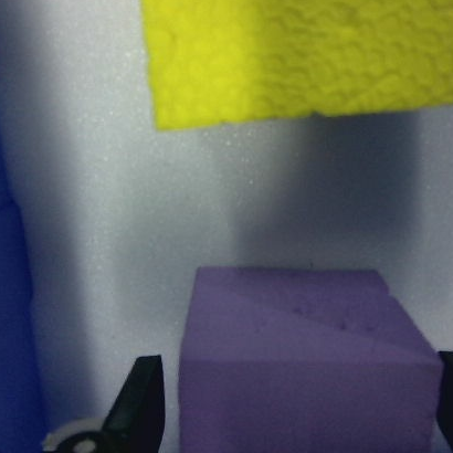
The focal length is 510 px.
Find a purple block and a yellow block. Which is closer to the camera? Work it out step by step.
Purple block: pixel (309, 361), depth: about 11.2 cm
Yellow block: pixel (274, 19), depth: about 9.1 cm
Compare the depths: 9.1 < 11.2
Closer: yellow block
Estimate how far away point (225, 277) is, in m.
0.158
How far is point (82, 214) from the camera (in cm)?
16.0
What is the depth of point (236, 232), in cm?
16.4
